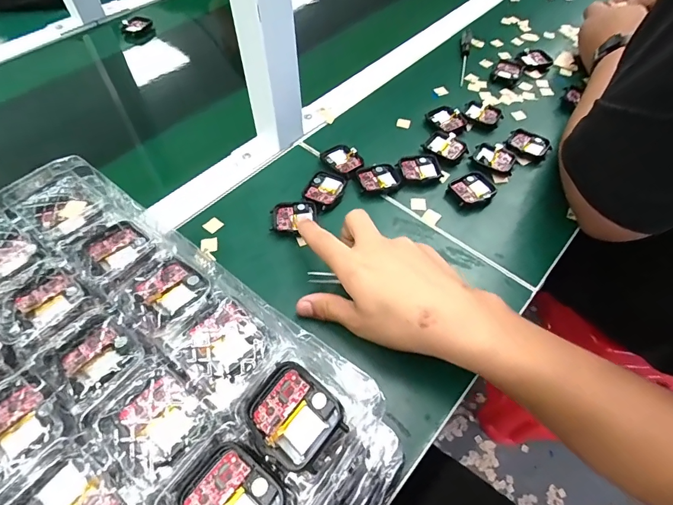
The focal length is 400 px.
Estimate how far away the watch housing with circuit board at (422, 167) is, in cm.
44.1
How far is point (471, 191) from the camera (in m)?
0.42
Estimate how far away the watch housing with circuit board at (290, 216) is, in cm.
39.6
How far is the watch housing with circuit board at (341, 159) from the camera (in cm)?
44.8
